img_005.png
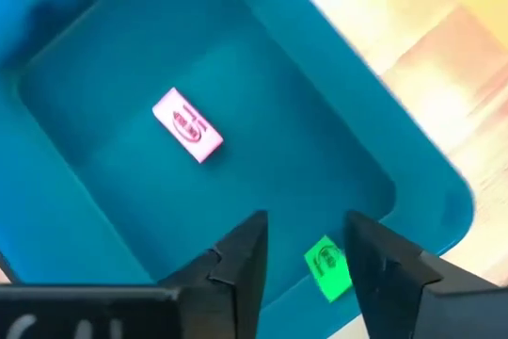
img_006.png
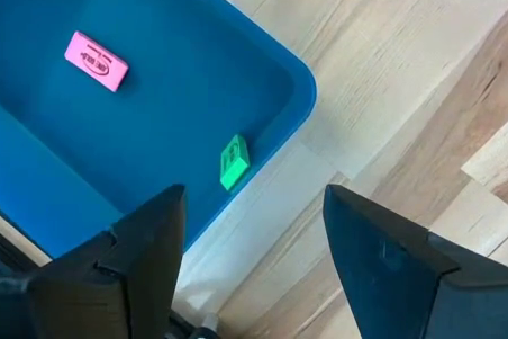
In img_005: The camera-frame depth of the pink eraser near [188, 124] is 194 millimetres.
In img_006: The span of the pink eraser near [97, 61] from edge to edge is 21 millimetres.
